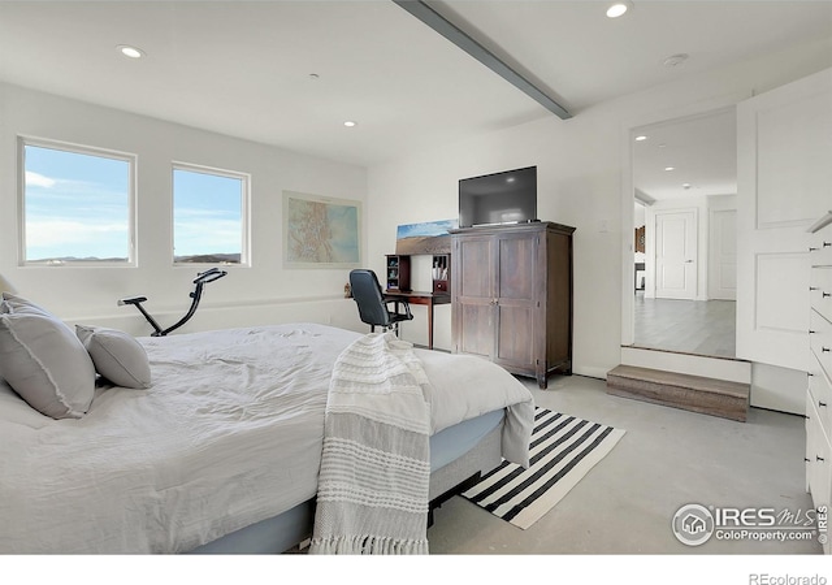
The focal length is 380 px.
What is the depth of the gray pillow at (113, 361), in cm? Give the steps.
Opposite edges: (76, 325), (150, 386)
True size ≈ 35.0 cm
Size in pixels = √((150 - 76)² + (386 - 325)²) = 96 px
Distance = focal length · true size / size in pixels = 380 · 35.0 / 96 = 138.5 cm
